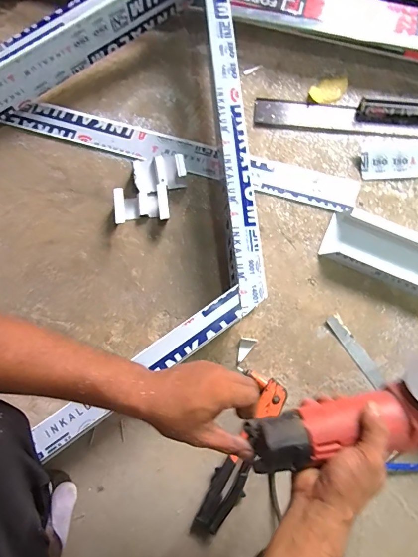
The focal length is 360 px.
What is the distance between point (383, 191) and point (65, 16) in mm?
724

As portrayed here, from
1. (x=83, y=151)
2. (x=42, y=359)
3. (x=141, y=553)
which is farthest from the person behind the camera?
(x=83, y=151)

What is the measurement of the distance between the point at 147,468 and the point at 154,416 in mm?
296

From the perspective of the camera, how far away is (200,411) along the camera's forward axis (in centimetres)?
36.6

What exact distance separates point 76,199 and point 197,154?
27.3 centimetres

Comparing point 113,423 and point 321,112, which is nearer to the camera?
point 113,423

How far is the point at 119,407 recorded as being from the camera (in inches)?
14.14

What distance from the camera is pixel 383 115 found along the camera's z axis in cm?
80.3

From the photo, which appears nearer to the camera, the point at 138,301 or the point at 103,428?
the point at 103,428

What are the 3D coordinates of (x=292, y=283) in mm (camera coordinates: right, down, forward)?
(163, 10, 698)

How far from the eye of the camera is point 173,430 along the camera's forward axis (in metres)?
0.369

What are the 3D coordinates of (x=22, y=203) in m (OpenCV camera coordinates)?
(-0.380, -0.153, 0.730)

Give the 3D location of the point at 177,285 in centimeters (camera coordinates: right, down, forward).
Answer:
(-6.1, 1.3, 69.6)

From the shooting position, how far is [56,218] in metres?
0.728

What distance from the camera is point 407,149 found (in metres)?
0.783

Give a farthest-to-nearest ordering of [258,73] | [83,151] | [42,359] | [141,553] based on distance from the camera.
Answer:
1. [258,73]
2. [83,151]
3. [141,553]
4. [42,359]

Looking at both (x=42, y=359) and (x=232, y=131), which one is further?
(x=232, y=131)

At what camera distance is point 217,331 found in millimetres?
566

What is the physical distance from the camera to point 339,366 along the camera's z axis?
656 millimetres

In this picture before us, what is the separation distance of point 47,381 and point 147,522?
39.0cm

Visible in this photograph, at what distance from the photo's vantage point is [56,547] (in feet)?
1.794

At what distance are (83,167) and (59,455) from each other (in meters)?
0.556

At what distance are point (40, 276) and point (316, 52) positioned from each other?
825 mm
